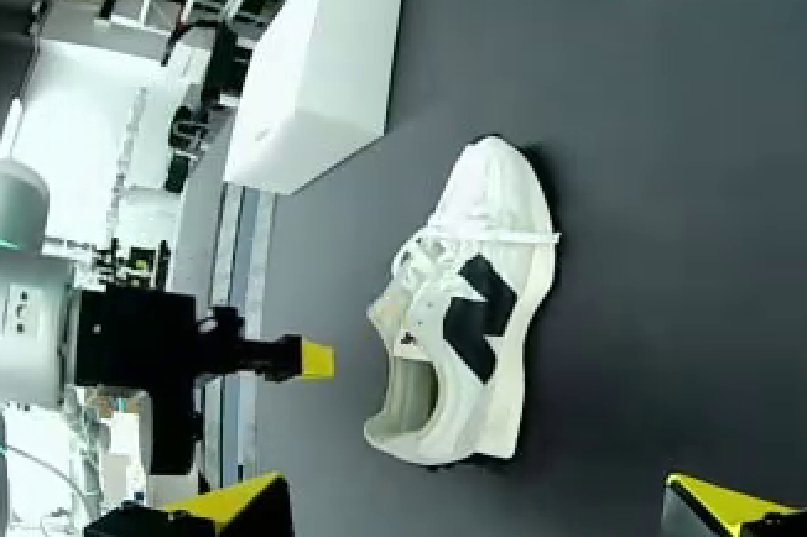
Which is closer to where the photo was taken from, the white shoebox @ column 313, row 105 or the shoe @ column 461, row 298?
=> The shoe
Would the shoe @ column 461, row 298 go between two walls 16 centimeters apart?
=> Yes
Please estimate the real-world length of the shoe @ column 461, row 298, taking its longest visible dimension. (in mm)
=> 279 millimeters
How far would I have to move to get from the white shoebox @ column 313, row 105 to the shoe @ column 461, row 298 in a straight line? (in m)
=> 0.39 meters
